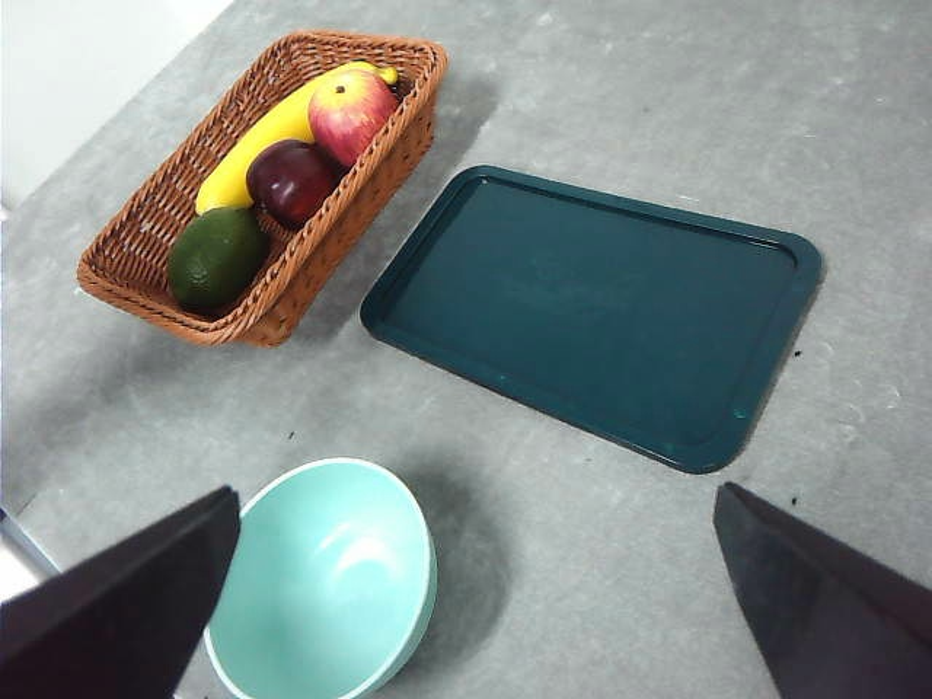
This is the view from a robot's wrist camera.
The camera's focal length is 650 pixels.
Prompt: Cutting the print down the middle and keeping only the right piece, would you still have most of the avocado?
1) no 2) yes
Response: 1)

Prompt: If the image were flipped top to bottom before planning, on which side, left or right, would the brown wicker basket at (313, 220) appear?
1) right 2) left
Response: 2)

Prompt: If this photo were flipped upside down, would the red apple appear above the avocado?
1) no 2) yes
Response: 1)

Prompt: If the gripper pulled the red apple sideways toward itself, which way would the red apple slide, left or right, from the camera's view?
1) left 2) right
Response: 2)

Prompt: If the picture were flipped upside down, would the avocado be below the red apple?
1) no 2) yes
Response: 1)

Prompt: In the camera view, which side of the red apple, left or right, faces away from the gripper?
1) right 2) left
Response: 2)

